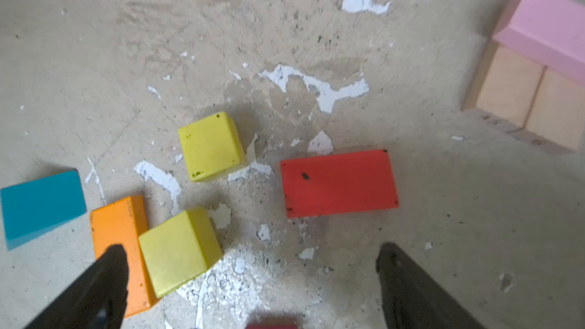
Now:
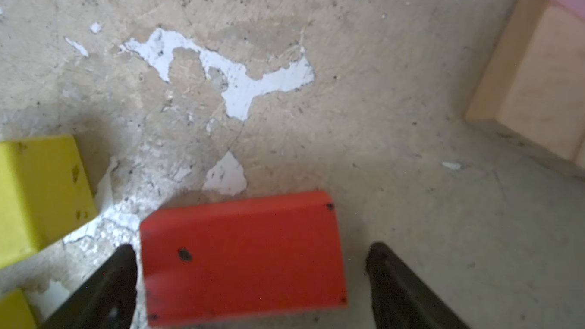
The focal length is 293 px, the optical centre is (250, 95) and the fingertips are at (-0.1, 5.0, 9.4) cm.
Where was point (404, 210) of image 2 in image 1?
[430, 164]
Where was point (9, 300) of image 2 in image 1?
[202, 208]
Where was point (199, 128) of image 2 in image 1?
[304, 117]
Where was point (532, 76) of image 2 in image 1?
[494, 82]
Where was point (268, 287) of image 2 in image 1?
[353, 195]
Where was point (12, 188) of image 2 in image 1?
[227, 132]
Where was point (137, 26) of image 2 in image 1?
[268, 63]
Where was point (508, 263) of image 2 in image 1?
[500, 196]
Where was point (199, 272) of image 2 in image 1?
[314, 186]
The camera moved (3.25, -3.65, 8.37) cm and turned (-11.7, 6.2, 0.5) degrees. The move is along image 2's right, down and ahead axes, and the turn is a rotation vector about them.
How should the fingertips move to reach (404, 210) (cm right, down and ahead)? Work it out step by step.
In image 1: (430, 164)
Lens distortion: small
With the camera's turn undone = (430, 164) rotated by (11.7, -6.2, -0.5) degrees = (385, 99)
Parallax in y = 99 - 210 = -111 px
Pixels from centre = 99 - 95 = 4 px
Depth = (focal length × move down - pixels from centre × move ahead) / parallax = (293 × (-3.65) - 4 × 8.37) / (-111) = (-1069.45 - 33.48) / (-111) = -1102.93 / (-111) = 9.9 cm
Right of the camera ≈ 5.2 cm
Down from the camera ≈ 3.7 cm
From the fingertips = (right, down, depth) - fingertips = (5.2, 3.7, 9.9) - (-0.1, 5.0, 9.4) = (5.3, -1.3, 0.5) cm
Between the fingers? no
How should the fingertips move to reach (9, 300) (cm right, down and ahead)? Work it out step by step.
In image 1: (202, 208)
Lens distortion: small
With the camera's turn undone = (202, 208) rotated by (11.7, -6.2, -0.5) degrees = (173, 146)
Parallax in x = 173 - 9 = 164 px
Pixels from centre = 173 - 250 = -77 px
Depth = (focal length × move right - pixels from centre × move ahead) / parallax = (293 × 3.25 - (-77) × 8.37) / 164 = (952.25 - (-644.49)) / 164 = 1596.74 / 164 = 9.7 cm
Right of the camera ≈ -8.1 cm
Down from the camera ≈ 6.4 cm
From the fingertips = (right, down, depth) - fingertips = (-8.1, 6.4, 9.7) - (-0.1, 5.0, 9.4) = (-8.0, 1.4, 0.3) cm
Between the fingers? no
